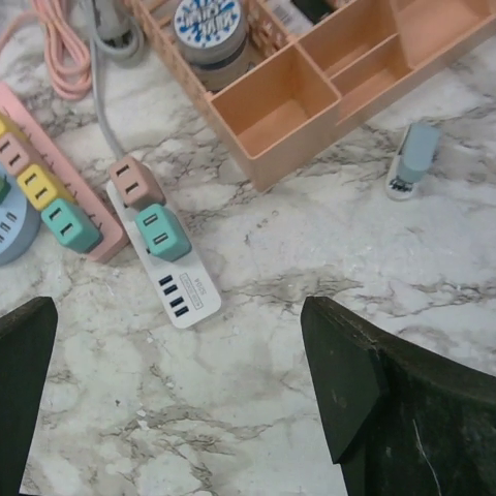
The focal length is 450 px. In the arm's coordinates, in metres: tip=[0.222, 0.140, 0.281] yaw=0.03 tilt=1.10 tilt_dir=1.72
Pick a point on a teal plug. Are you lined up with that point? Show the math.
Teal plug: at (162, 231)
Where the gripper would land, going straight down: (256, 330)
Error right in the image ~ -0.064 m
Error up in the image ~ 0.075 m
Image right, in the arm's axes = (cos(yaw), sin(yaw)) = (cos(0.03), sin(0.03)) = (1.000, 0.030)
Image up, in the arm's axes = (-sin(yaw), cos(yaw)) = (-0.030, 1.000)
Move = error right * image right + error up * image up = -0.064 * (1.000, 0.030) + 0.075 * (-0.030, 1.000) = (-0.066, 0.073) m
New position = tip + move = (0.222, 0.140) + (-0.066, 0.073) = (0.156, 0.213) m
Distance to move = sqrt((-0.066)**2 + 0.073**2) = 0.098 m
Lined up (within 0.02 m)? 0.098 >= 0.02, so no
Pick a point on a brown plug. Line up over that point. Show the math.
Brown plug: at (135, 182)
Where the gripper would land, going straight down: (256, 330)
Error right in the image ~ -0.087 m
Error up in the image ~ 0.119 m
Image right, in the arm's axes = (cos(yaw), sin(yaw)) = (cos(0.03), sin(0.03)) = (1.000, 0.030)
Image up, in the arm's axes = (-sin(yaw), cos(yaw)) = (-0.030, 1.000)
Move = error right * image right + error up * image up = -0.087 * (1.000, 0.030) + 0.119 * (-0.030, 1.000) = (-0.091, 0.116) m
New position = tip + move = (0.222, 0.140) + (-0.091, 0.116) = (0.131, 0.256) m
Distance to move = sqrt((-0.091)**2 + 0.116**2) = 0.147 m
Already lined up (within 0.02 m)? 0.147 >= 0.02, so no
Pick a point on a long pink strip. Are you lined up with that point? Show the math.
Long pink strip: at (70, 171)
Where the gripper would land, going straight down: (256, 330)
Error right in the image ~ -0.173 m
Error up in the image ~ 0.155 m
Image right, in the arm's axes = (cos(yaw), sin(yaw)) = (cos(0.03), sin(0.03)) = (1.000, 0.030)
Image up, in the arm's axes = (-sin(yaw), cos(yaw)) = (-0.030, 1.000)
Move = error right * image right + error up * image up = -0.173 * (1.000, 0.030) + 0.155 * (-0.030, 1.000) = (-0.178, 0.150) m
New position = tip + move = (0.222, 0.140) + (-0.178, 0.150) = (0.044, 0.290) m
Distance to move = sqrt((-0.178)**2 + 0.150**2) = 0.233 m
Lined up (within 0.02 m)? 0.233 >= 0.02, so no
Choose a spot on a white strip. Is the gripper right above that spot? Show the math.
White strip: at (185, 290)
Where the gripper would land, going straight down: (256, 330)
Error right in the image ~ -0.058 m
Error up in the image ~ 0.034 m
Image right, in the arm's axes = (cos(yaw), sin(yaw)) = (cos(0.03), sin(0.03)) = (1.000, 0.030)
Image up, in the arm's axes = (-sin(yaw), cos(yaw)) = (-0.030, 1.000)
Move = error right * image right + error up * image up = -0.058 * (1.000, 0.030) + 0.034 * (-0.030, 1.000) = (-0.059, 0.032) m
New position = tip + move = (0.222, 0.140) + (-0.059, 0.032) = (0.163, 0.172) m
Distance to move = sqrt((-0.059)**2 + 0.032**2) = 0.067 m
Lined up (within 0.02 m)? 0.067 >= 0.02, so no
